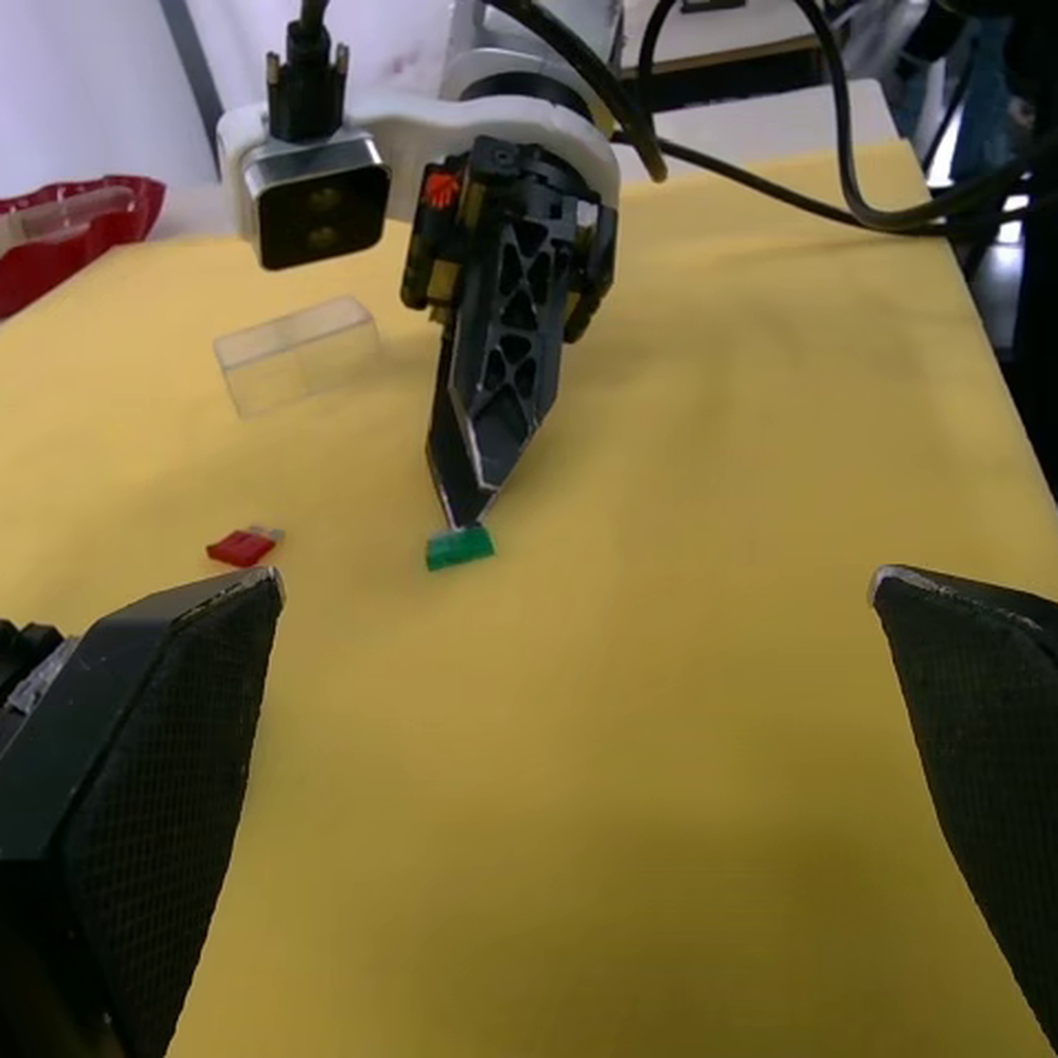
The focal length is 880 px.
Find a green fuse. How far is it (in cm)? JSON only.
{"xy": [448, 549], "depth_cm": 23.5}
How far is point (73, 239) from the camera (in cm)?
60.7
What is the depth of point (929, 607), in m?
0.089
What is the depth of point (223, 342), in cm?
36.0
